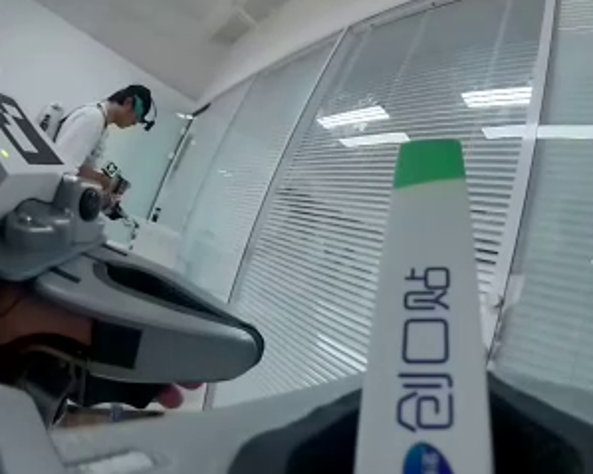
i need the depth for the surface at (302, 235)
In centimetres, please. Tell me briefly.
115.1 centimetres, roughly.
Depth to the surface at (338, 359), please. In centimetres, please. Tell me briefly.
It's 82.2 centimetres away.
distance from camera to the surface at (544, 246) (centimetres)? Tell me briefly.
About 44.4 centimetres.
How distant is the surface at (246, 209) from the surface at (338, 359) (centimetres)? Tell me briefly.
Approximately 101.0 centimetres.
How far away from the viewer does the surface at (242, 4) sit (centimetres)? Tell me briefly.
332.5 centimetres from the camera.
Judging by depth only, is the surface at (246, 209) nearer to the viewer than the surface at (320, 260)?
nope
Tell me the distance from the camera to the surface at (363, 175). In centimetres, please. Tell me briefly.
It's 97.8 centimetres away.
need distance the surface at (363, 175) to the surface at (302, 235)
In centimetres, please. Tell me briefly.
About 32.7 centimetres apart.
